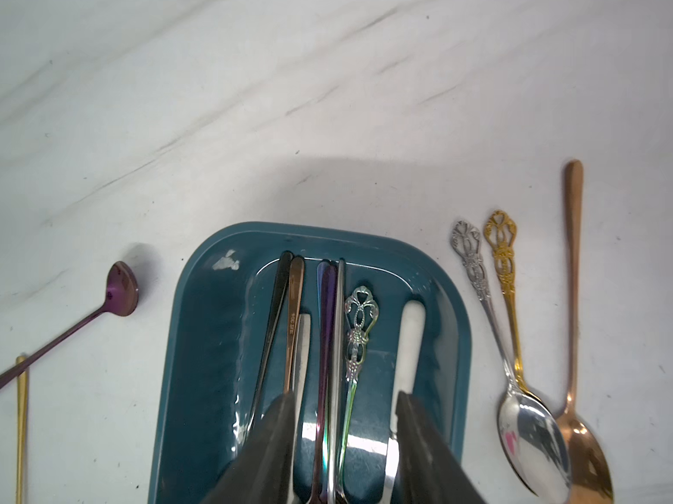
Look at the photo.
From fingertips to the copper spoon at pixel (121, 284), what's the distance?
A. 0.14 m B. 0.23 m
B
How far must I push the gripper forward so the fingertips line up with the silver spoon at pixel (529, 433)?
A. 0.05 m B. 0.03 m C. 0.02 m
A
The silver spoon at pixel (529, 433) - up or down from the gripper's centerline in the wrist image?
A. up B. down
B
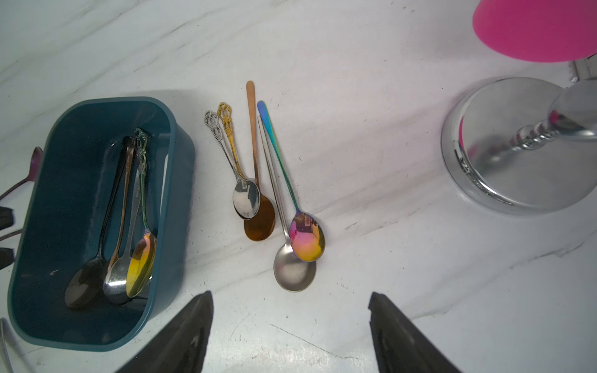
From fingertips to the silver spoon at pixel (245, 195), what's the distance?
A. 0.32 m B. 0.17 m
B
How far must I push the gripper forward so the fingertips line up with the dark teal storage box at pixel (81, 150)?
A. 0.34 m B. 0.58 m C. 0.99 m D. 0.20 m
D
